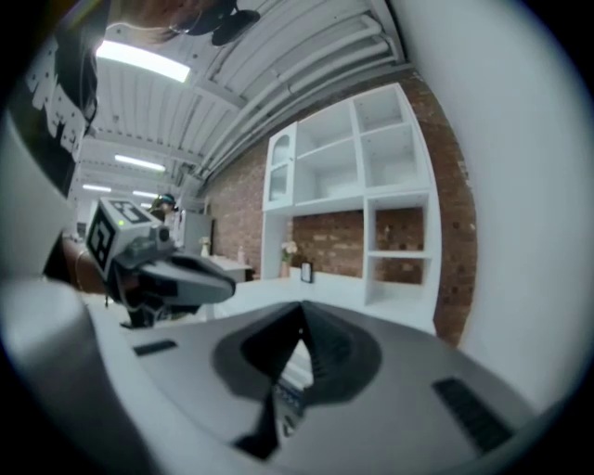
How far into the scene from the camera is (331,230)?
99.5 cm

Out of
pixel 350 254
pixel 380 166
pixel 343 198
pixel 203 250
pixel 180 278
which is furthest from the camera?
pixel 203 250

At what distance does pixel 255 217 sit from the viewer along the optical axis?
161.9 cm

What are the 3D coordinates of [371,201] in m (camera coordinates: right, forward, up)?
(0.323, 0.591, 0.147)

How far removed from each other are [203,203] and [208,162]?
3.596 feet

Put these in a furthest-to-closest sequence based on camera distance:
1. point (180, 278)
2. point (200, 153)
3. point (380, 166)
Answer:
point (200, 153)
point (380, 166)
point (180, 278)

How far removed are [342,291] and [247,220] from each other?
144.7 centimetres

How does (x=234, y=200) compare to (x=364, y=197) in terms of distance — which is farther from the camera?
(x=234, y=200)

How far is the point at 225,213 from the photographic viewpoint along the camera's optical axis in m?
2.232

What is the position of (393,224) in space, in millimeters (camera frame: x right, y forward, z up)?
(551, 737, 58)

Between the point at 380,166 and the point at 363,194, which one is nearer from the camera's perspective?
the point at 363,194

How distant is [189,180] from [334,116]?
3.919 m

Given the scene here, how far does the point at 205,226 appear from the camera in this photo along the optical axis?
7.939ft

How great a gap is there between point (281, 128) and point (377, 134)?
1386mm

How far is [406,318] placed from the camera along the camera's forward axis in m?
0.410

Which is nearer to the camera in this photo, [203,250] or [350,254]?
[350,254]

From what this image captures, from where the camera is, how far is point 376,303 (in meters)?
0.563

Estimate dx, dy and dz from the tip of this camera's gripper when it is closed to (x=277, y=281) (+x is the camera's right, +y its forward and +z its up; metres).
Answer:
(-0.173, 0.882, -0.301)

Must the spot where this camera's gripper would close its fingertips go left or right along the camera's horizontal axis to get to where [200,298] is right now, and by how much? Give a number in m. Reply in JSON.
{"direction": "left", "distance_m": 0.088}

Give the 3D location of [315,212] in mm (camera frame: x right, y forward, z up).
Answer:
(101, 1008, 154)

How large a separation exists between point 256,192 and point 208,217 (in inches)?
61.18

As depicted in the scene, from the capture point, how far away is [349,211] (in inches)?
36.20

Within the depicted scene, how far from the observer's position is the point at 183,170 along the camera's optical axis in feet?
8.937

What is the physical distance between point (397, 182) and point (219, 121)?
2616mm

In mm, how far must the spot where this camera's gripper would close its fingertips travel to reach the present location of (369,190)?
582

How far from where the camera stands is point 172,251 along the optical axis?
14.2 cm

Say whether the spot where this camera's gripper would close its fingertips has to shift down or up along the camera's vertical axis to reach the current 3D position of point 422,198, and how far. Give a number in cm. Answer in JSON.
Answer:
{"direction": "up", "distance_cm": 20.3}
